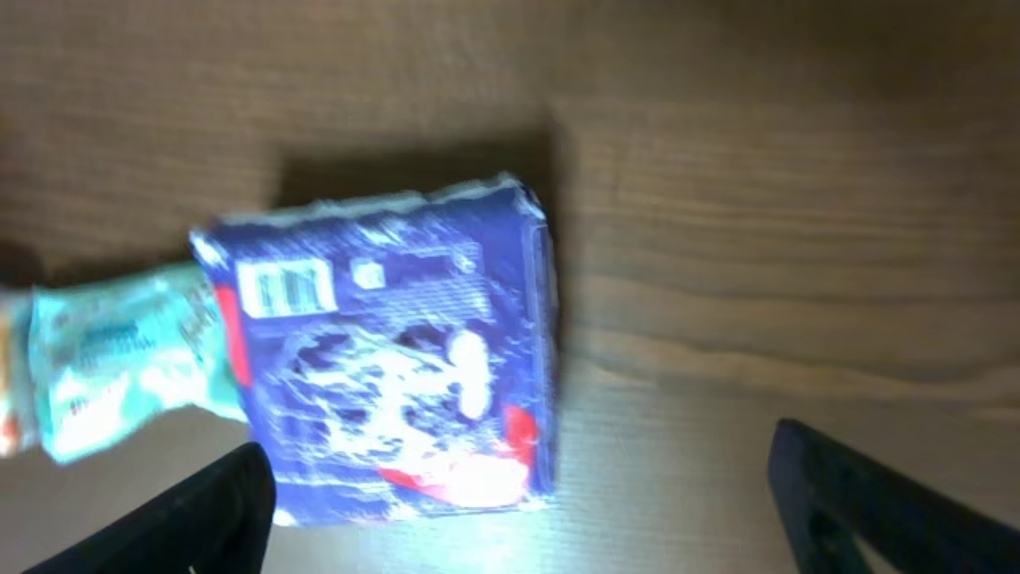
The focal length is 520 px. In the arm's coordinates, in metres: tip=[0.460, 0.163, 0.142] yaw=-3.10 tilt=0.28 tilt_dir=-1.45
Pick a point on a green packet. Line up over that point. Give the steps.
Green packet: at (125, 335)
Going straight down, the gripper lands at: (512, 347)
Offset right in the image: about -0.165 m
Offset up in the image: about -0.004 m
Image right, in the arm's axes = (cos(yaw), sin(yaw)) = (cos(-3.10), sin(-3.10)) = (-0.999, -0.042)
Image up, in the arm's axes = (-sin(yaw), cos(yaw)) = (0.042, -0.999)
Move = offset right * image right + offset up * image up = -0.165 * (-0.999, -0.042) + (-0.004) * (0.042, -0.999) = (0.165, 0.011) m
Target = tip + move = (0.460, 0.163) + (0.165, 0.011) = (0.625, 0.174) m
Length of the move = sqrt(0.165^2 + 0.011^2) = 0.165 m
Lined up before the move (within 0.02 m)? 0.165 >= 0.02, so no
